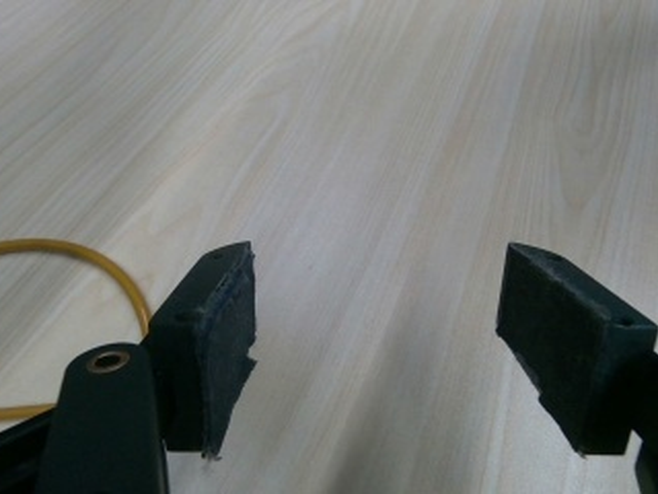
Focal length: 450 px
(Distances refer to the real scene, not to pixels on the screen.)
Euclidean the spot at pixel (x=410, y=225)–the spot at pixel (x=589, y=332) ... 134 millimetres
point-to-point distance the spot at pixel (x=367, y=412)–the spot at pixel (x=192, y=348) ... 105 millimetres
the spot at pixel (x=367, y=412) depth value ... 161 millimetres
depth of the spot at pixel (x=410, y=225) ... 204 millimetres
viewer distance to the spot at pixel (x=48, y=165) ... 249 millimetres
estimated depth of the spot at pixel (x=192, y=348) ... 71 millimetres
depth of the spot at pixel (x=33, y=19) ... 342 millimetres
the spot at pixel (x=266, y=83) camera distance ... 272 millimetres
